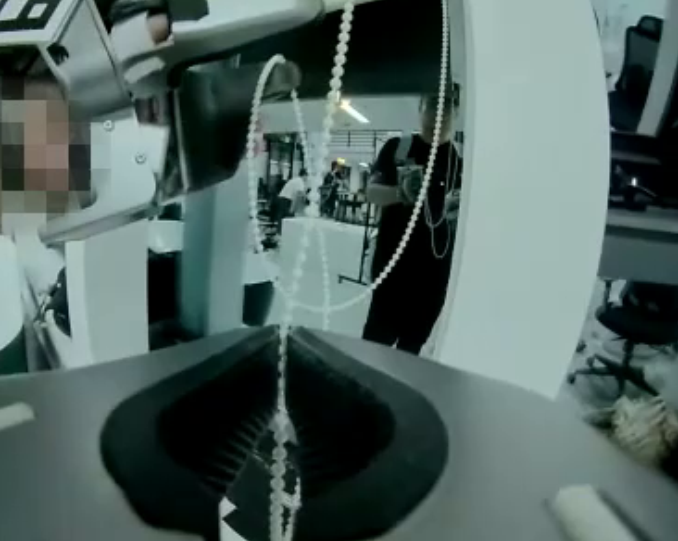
how much farther pixel x=523, y=310 is than pixel x=171, y=23 (centimeters): 9.1
depth reading for pixel x=510, y=112 (centimeters): 14.5
pixel x=241, y=208 distance to camera (centimeters): 100.6
